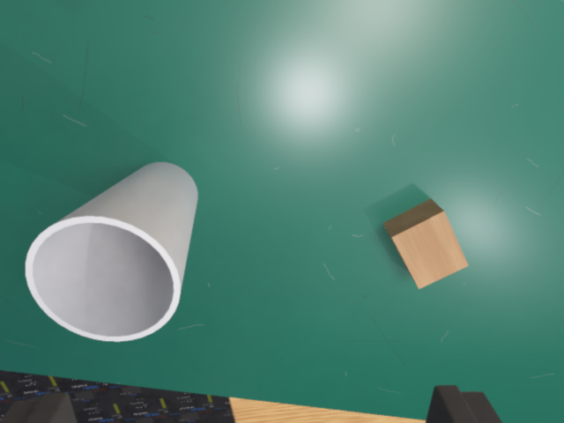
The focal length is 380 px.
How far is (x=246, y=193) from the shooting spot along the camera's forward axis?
0.923ft

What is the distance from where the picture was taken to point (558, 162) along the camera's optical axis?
28.0 centimetres

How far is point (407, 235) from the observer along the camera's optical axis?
274 mm

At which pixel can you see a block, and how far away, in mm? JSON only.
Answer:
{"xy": [426, 243], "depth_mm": 278}

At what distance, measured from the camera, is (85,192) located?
27.7 cm

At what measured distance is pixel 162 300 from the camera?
0.659 feet

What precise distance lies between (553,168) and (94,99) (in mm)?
333

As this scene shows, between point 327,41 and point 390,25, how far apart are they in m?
0.041

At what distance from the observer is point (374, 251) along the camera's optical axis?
0.307m

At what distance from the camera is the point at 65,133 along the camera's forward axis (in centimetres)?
25.8

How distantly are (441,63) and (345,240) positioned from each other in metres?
0.142

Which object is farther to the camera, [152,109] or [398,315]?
[398,315]

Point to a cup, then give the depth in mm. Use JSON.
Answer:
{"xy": [115, 262], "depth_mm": 231}

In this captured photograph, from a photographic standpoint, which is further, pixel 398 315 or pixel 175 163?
pixel 398 315

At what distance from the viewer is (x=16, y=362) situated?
0.341 metres

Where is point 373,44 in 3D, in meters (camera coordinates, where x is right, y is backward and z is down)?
(0.059, -0.242, -0.107)

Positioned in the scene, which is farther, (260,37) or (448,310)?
(448,310)

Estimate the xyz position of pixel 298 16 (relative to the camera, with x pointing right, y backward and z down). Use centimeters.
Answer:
(1.0, -23.4, -12.1)

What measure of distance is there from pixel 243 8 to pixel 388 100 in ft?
0.363
